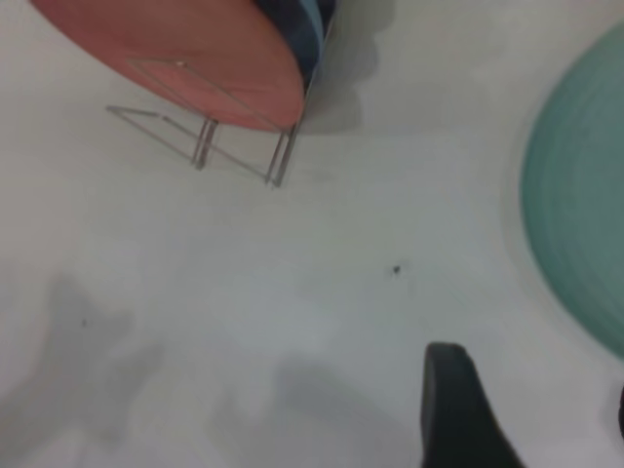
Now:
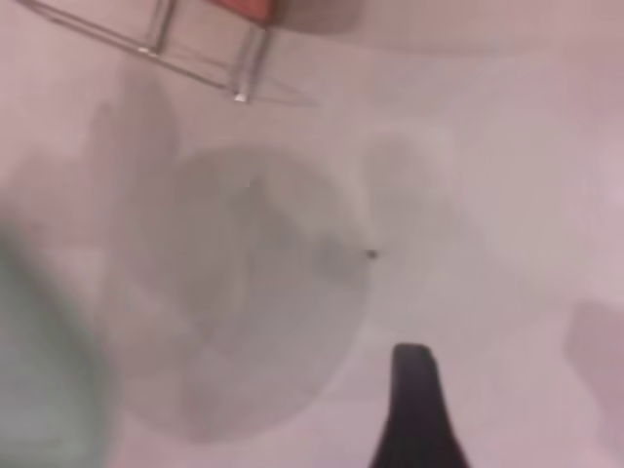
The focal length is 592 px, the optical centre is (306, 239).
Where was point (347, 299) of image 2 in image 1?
[376, 304]
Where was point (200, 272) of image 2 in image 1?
[248, 316]
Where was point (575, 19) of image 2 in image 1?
[503, 99]
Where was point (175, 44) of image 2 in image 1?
[214, 158]
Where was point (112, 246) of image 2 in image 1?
[163, 316]
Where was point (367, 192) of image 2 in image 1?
[381, 226]
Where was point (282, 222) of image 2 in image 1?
[316, 262]
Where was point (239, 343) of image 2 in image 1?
[289, 362]
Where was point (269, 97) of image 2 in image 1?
[296, 179]
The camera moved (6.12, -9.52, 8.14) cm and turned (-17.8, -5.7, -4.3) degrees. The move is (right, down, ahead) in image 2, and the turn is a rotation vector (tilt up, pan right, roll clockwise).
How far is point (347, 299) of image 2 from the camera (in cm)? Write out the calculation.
Match in image 1: (376, 304)
Lens distortion: small
Without the rotation = (376, 304) rotated by (17.8, 5.7, 4.3) degrees = (440, 125)
Shift in y = 125 − 299 = -174 px
Pixels from centre = 125 − 239 = -114 px
Depth = (focal length × move down − pixels from centre × move ahead) ÷ shift = (592 × (-9.52) − (-114) × 8.14) ÷ (-174) = (-5635.84 − (-927.96)) ÷ (-174) = -4707.88 ÷ (-174) = 27.1 cm
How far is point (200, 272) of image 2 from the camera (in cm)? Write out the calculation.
Match in image 1: (248, 316)
Lens distortion: small
Without the rotation = (248, 316) rotated by (17.8, 5.7, 4.3) degrees = (309, 128)
Shift in y = 128 − 272 = -144 px
Pixels from centre = 128 − 239 = -111 px
Depth = (focal length × move down − pixels from centre × move ahead) ÷ shift = (592 × (-9.52) − (-111) × 8.14) ÷ (-144) = (-5635.84 − (-903.54)) ÷ (-144) = -4732.3 ÷ (-144) = 32.9 cm
